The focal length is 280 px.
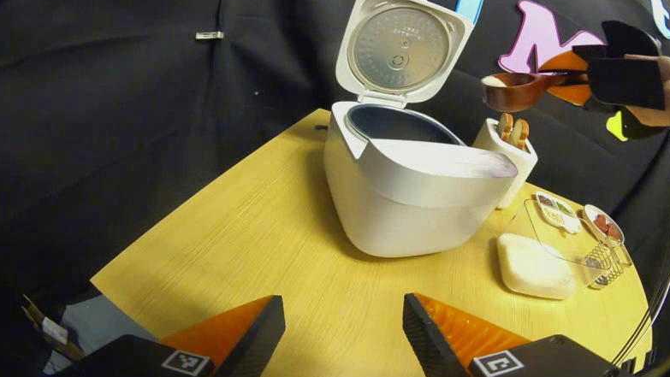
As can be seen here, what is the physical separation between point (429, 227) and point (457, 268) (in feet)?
0.431

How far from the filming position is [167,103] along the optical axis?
2.158ft

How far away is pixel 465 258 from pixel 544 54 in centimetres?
72.3

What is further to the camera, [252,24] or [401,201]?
[252,24]

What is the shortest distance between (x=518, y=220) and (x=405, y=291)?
1.251 feet

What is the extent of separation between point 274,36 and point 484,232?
0.830 meters

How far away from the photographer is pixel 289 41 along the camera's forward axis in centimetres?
72.4

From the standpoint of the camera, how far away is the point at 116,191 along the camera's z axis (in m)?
0.608

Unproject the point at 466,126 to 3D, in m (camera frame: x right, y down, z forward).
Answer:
(0.400, -0.209, 0.744)

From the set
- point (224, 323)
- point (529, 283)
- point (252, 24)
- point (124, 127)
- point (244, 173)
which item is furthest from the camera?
point (252, 24)

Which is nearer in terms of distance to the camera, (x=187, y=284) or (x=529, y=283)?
(x=187, y=284)

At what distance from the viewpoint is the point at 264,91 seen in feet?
2.729

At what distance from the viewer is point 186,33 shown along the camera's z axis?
581mm

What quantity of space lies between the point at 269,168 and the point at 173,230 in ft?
0.773

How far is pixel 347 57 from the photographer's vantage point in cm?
42.8

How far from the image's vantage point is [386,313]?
1.005ft

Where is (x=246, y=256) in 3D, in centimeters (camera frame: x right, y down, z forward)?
(-11.8, 10.3, 34.1)

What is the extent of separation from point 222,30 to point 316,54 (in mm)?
325

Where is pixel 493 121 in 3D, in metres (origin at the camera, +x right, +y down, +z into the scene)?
(0.407, -0.191, 0.600)

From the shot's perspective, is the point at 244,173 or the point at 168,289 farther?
the point at 244,173

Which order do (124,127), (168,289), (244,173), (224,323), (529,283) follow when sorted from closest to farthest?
(224,323) < (168,289) < (529,283) < (244,173) < (124,127)

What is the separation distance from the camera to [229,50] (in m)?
0.722

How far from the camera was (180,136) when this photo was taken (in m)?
0.758
